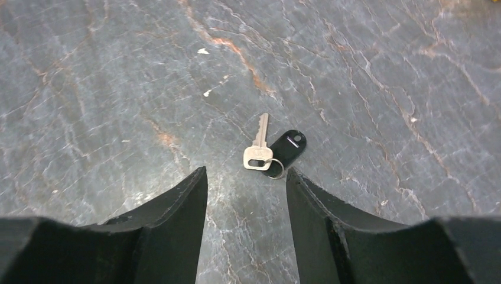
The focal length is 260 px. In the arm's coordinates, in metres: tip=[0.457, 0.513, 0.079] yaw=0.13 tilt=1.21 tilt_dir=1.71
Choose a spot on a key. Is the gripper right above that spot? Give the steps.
Key: pixel (258, 153)
Spot straight below the gripper: (248, 188)
Error right in the picture ≈ 0.008 m
Error up in the picture ≈ 0.028 m
Picture right, in the arm's axes = (cos(yaw), sin(yaw)) = (cos(0.13), sin(0.13)) = (0.992, 0.130)
Picture up, in the arm's axes = (-sin(yaw), cos(yaw)) = (-0.130, 0.992)
Move = error right × picture right + error up × picture up = 0.008 × (0.992, 0.130) + 0.028 × (-0.130, 0.992) = (0.004, 0.029) m
Target = tip + move = (0.457, 0.513) + (0.004, 0.029) = (0.461, 0.542) m
Length of the move = √(0.004² + 0.029²) = 0.029 m
Lined up (within 0.02 m)? 0.029 ≥ 0.02, so no
